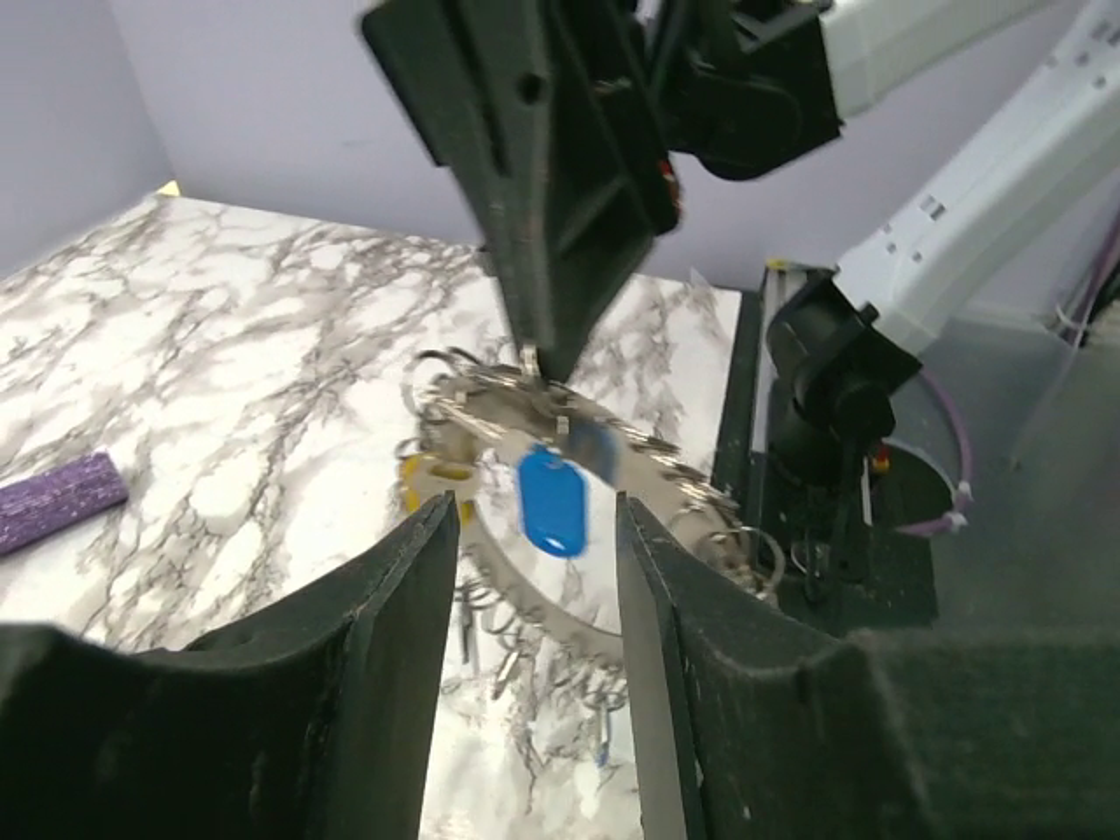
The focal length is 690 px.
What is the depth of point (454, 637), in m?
0.410
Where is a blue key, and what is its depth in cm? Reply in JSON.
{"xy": [553, 503], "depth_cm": 19.8}
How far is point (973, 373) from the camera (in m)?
0.618
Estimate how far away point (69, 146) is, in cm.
72.3
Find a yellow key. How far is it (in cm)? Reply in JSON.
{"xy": [426, 475], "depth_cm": 21.6}
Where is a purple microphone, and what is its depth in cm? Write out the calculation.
Position in the image: (53, 499)
Edge pixels: (45, 473), (66, 527)
Size in the image = √((66 − 45)² + (527 − 473)²) = 58 px
Actual size ≈ 3.7 cm
Distance = focal length × actual size / size in the image = 690 × 3.7 / 58 = 44.0 cm
